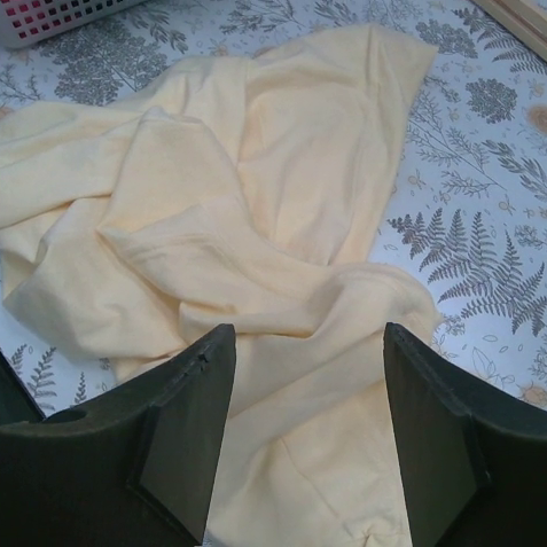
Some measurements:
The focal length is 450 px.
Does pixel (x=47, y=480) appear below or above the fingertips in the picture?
below
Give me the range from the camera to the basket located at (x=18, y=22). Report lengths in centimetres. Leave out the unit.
37.9
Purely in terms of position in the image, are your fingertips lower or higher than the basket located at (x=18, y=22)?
lower
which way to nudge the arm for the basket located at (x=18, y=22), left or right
left
